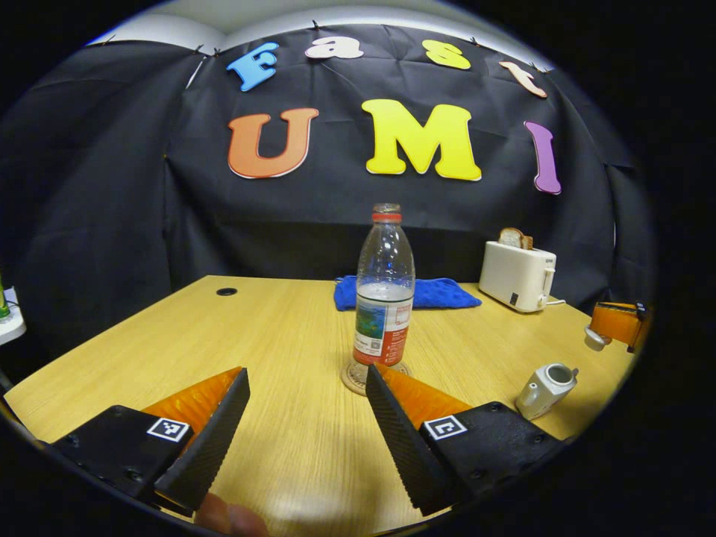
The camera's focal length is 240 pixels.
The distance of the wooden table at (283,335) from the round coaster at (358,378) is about 149mm.
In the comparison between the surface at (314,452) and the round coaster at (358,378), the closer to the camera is the surface at (314,452).
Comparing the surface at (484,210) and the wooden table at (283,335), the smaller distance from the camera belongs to the wooden table at (283,335).
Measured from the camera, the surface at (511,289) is 492mm away.
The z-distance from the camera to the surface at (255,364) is 252mm.
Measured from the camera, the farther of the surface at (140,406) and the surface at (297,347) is the surface at (297,347).
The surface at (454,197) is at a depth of 659mm.
